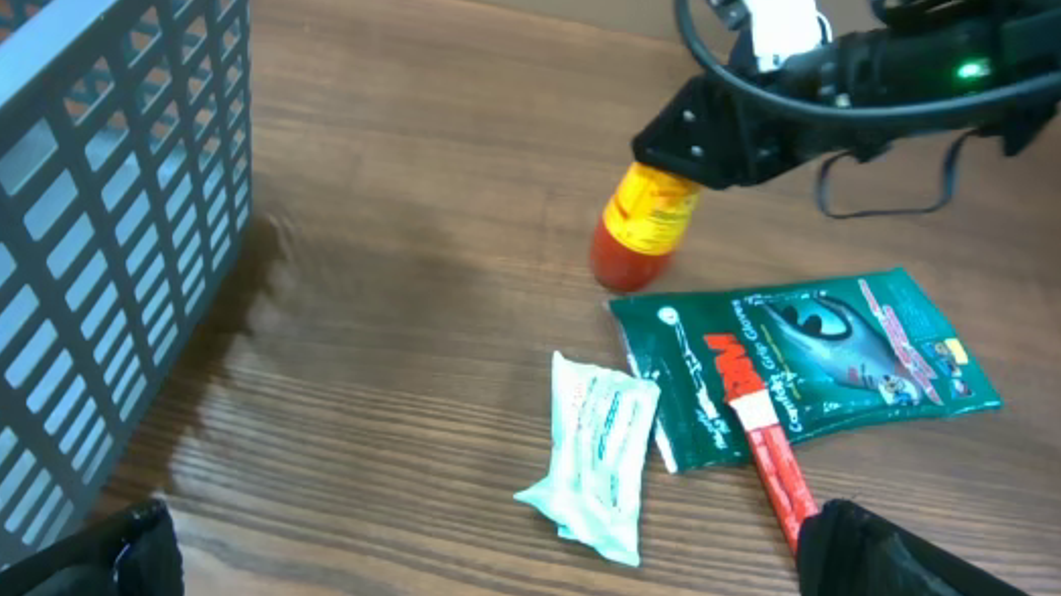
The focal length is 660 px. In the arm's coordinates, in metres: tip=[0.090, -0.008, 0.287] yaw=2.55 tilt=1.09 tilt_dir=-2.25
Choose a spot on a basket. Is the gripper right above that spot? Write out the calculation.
Basket: pixel (47, 47)
Going straight down, the gripper lands: below the picture
Offset right in the picture ≈ -0.126 m
Offset up in the picture ≈ 0.141 m
Picture right, in the arm's axes = (cos(yaw), sin(yaw)) = (cos(2.55), sin(2.55)) = (-0.830, 0.558)
Picture up, in the arm's axes = (-sin(yaw), cos(yaw)) = (-0.558, -0.830)
Move = offset right × picture right + offset up × picture up = -0.126 × (-0.830, 0.558) + 0.141 × (-0.558, -0.830) = (0.026, -0.187) m
Target = tip + move = (0.090, -0.008) + (0.026, -0.187) = (0.116, -0.195) m
Distance to move = √(0.026² + (-0.187)²) = 0.189 m
Lined up (within 0.02 m)? 0.189 ≥ 0.02, so no
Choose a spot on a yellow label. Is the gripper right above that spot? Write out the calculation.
Yellow label: pixel (656, 197)
Going straight down, the gripper lands: below the picture
Offset right in the picture ≈ 0.140 m
Offset up in the picture ≈ 0.290 m
Picture right, in the arm's axes = (cos(yaw), sin(yaw)) = (cos(2.55), sin(2.55)) = (-0.830, 0.558)
Picture up, in the arm's axes = (-sin(yaw), cos(yaw)) = (-0.558, -0.830)
Move = offset right × picture right + offset up × picture up = 0.140 × (-0.830, 0.558) + 0.290 × (-0.558, -0.830) = (-0.278, -0.163) m
Target = tip + move = (0.090, -0.008) + (-0.278, -0.163) = (-0.188, -0.171) m
Distance to move = √((-0.278)² + (-0.163)²) = 0.322 m
Lined up (within 0.02 m)? 0.322 ≥ 0.02, so no
